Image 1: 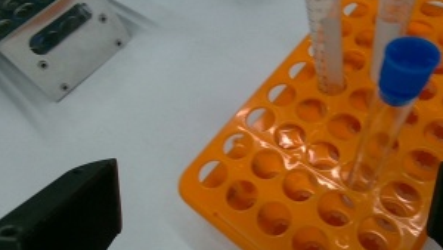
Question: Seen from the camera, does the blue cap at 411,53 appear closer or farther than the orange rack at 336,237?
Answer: closer

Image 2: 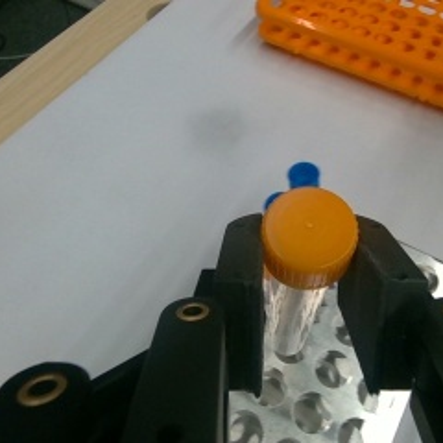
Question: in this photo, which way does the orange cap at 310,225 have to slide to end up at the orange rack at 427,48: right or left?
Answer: right

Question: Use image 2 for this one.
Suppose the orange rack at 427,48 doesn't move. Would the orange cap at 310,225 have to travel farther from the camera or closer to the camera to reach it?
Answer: farther

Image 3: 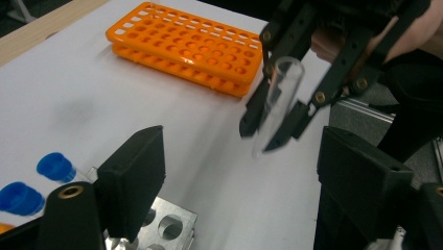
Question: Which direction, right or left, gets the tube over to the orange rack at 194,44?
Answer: left

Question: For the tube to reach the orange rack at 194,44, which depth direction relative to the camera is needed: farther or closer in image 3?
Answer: farther

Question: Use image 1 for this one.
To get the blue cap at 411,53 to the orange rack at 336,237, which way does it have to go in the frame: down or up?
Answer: down

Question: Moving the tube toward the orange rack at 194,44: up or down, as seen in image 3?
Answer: up

